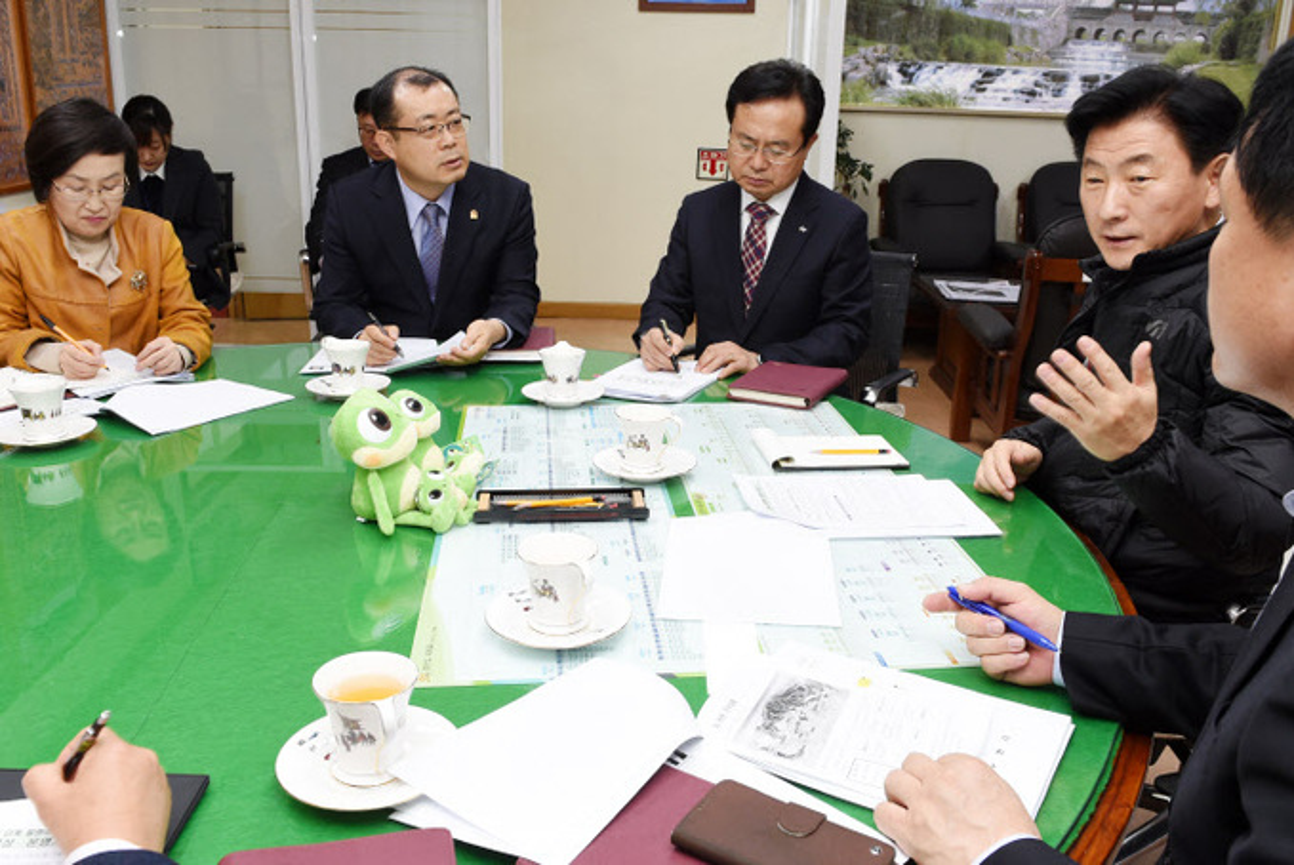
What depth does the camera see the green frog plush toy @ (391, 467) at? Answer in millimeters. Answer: about 1454 millimeters
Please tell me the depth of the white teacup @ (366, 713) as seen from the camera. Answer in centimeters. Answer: about 101.6 centimeters
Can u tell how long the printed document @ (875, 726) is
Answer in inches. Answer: about 11.2 inches
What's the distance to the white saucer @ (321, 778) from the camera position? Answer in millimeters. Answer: about 1042 millimeters
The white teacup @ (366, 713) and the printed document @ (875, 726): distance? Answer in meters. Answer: about 0.391 meters
